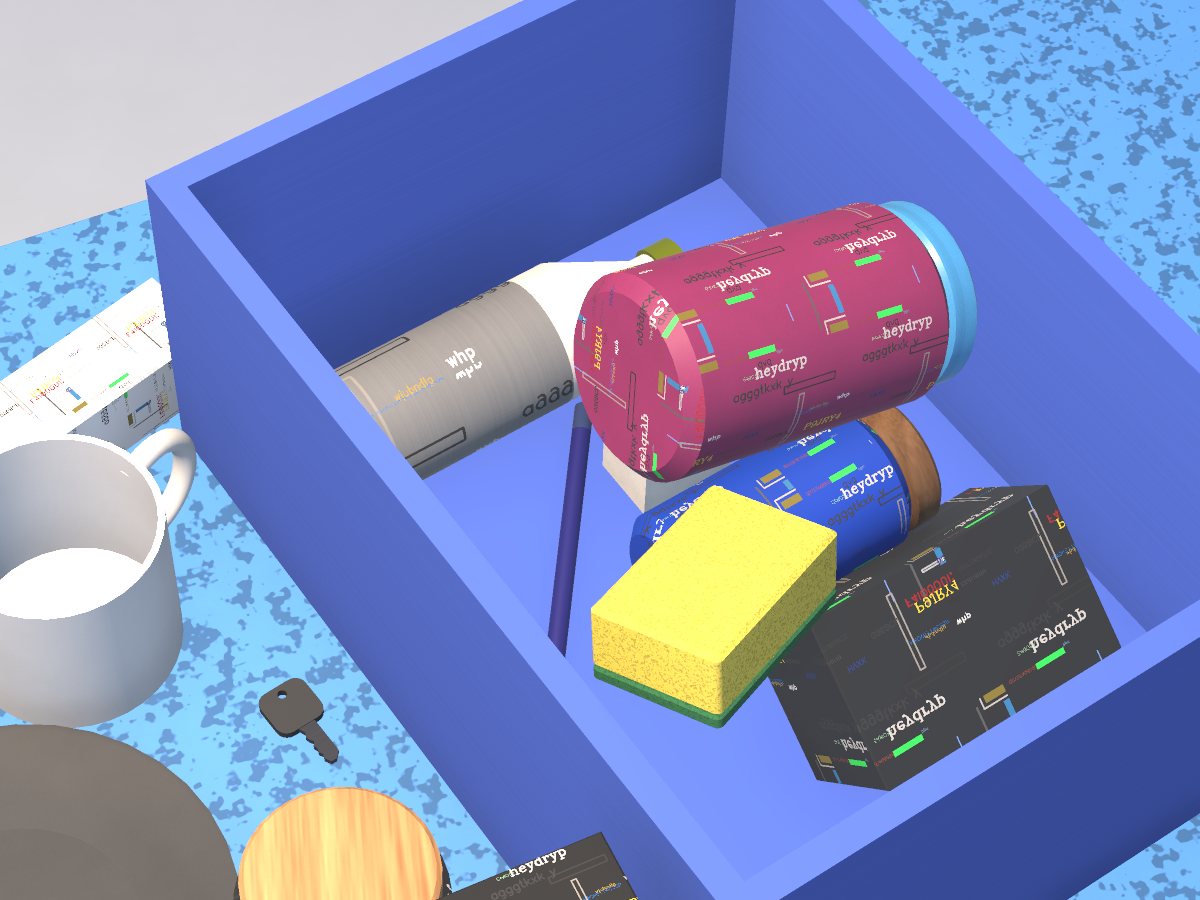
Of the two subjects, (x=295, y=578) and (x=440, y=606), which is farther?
(x=295, y=578)

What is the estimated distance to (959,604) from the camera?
1196 mm

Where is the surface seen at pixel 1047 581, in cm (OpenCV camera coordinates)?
(18.0, 5.3, 121.2)

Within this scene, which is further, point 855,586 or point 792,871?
point 855,586

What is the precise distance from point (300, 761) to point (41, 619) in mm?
129

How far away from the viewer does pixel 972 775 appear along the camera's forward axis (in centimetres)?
105.1

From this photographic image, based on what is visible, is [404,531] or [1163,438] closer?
[404,531]

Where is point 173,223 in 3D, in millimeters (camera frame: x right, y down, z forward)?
(-170, -90, 1198)

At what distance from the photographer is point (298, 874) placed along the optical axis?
3.608 ft

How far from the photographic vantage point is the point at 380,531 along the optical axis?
1.15 meters

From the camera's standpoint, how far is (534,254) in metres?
1.39

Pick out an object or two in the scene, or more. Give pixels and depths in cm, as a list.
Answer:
- mug (75, 559): 129.5 cm
- box (943, 639): 119.3 cm

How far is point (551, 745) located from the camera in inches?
43.10

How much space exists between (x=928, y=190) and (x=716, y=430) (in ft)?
0.67

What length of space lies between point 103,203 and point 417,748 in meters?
1.13

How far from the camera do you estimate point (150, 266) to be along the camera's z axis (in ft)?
4.59

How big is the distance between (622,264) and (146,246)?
0.756 feet

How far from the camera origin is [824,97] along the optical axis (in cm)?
131.1
